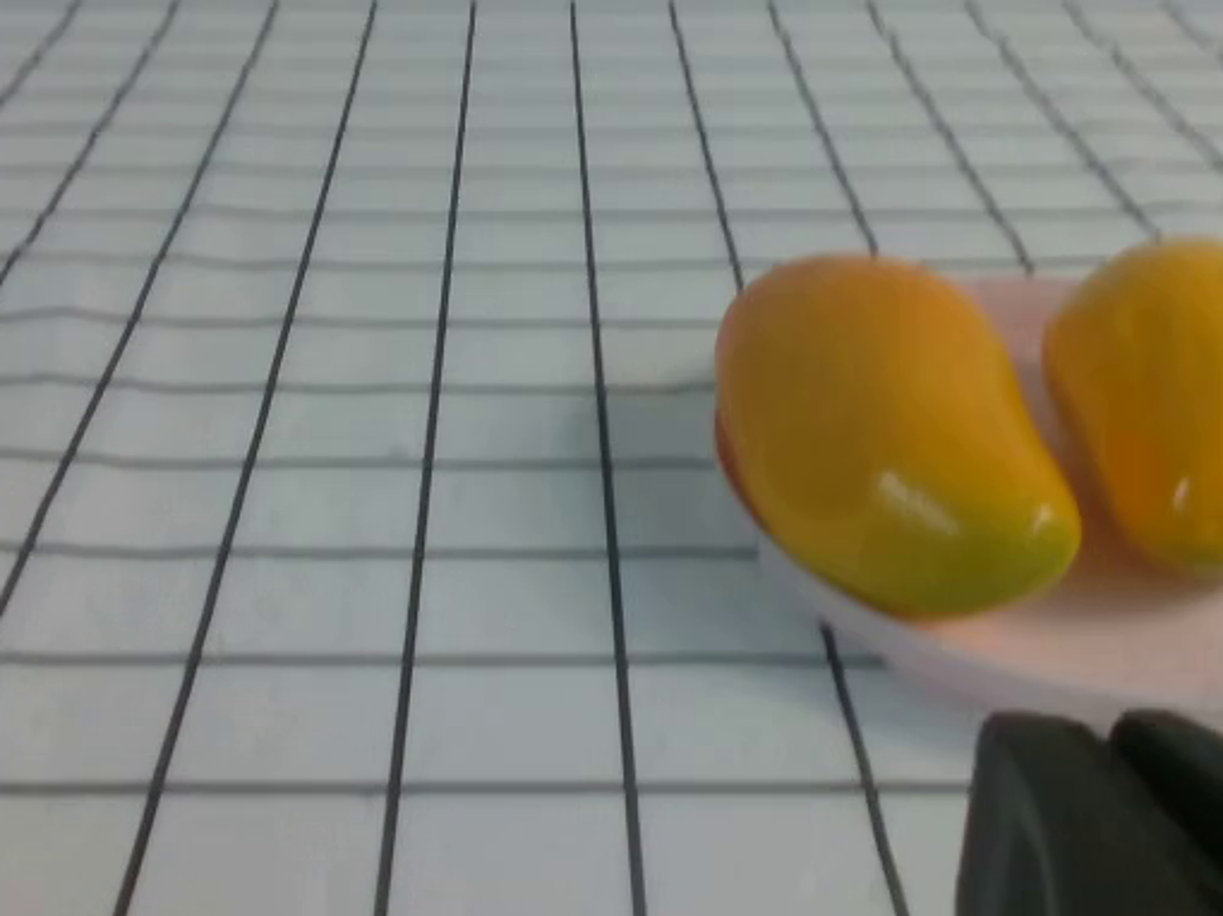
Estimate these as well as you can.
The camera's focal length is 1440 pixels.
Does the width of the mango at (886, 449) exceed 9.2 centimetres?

no

